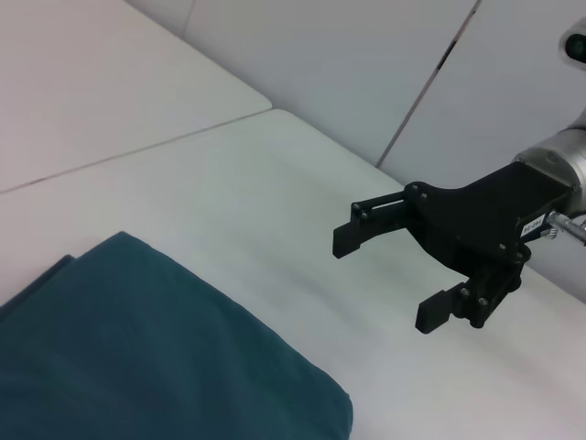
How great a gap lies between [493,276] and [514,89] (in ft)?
1.603

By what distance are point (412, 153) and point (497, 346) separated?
0.329 m

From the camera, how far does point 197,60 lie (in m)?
0.851

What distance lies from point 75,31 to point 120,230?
0.398 meters

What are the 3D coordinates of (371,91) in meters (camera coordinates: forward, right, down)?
(0.803, 0.121, -0.191)

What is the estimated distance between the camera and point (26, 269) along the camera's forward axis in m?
0.385

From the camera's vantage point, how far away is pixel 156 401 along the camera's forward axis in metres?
0.348

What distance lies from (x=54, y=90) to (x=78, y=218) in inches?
8.30

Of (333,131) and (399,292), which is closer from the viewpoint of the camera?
(399,292)

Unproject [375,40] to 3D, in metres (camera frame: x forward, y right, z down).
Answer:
(0.775, 0.123, -0.253)

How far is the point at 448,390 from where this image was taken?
483mm

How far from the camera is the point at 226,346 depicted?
0.406m

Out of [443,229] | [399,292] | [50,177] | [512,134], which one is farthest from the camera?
[512,134]

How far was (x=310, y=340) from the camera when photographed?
0.457 m

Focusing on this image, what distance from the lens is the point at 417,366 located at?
0.491 metres

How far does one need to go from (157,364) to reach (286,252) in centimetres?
20.4

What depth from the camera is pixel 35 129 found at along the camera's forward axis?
1.705 feet

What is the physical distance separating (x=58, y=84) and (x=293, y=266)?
12.74 inches

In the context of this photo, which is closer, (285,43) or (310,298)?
(310,298)

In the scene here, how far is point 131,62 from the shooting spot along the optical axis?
2.411 ft

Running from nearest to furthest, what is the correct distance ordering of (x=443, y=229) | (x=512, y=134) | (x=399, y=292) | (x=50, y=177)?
(x=443, y=229)
(x=50, y=177)
(x=399, y=292)
(x=512, y=134)

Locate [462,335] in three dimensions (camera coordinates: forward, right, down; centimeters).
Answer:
(56.4, 17.7, 11.3)

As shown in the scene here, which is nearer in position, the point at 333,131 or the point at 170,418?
the point at 170,418
